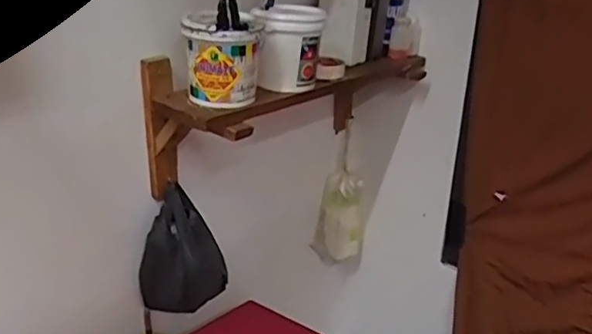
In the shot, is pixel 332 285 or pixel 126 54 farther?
pixel 332 285

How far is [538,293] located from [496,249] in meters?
0.123

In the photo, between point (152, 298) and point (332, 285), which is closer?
point (152, 298)

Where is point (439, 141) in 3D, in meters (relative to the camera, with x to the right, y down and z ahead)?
(0.317, -0.056, 1.317)

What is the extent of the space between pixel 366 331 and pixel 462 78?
2.375 feet

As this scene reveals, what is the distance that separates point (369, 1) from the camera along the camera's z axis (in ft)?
3.740

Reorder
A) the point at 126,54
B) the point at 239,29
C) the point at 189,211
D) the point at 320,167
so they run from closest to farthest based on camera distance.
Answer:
the point at 239,29 < the point at 126,54 < the point at 189,211 < the point at 320,167

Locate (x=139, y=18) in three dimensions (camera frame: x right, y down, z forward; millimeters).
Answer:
(-247, -234, 941)

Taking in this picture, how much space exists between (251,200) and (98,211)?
589mm

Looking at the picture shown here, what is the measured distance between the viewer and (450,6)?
120.3 cm

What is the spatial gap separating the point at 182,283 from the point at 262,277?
60.9 centimetres

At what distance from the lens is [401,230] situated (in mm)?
1460

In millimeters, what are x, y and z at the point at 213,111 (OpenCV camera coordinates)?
(-120, -81, 869)

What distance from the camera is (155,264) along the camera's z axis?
42.25 inches

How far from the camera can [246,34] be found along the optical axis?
2.841ft

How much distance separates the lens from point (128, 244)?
1090 mm

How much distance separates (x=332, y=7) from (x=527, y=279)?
0.707 metres

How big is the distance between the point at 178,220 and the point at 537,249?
0.728 m

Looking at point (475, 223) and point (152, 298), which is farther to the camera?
point (475, 223)

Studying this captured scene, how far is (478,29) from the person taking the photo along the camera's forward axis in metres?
1.164

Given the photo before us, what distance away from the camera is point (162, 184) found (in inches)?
41.73

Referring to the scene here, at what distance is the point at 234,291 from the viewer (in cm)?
165.6

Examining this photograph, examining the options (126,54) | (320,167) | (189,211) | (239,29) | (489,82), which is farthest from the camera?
(320,167)
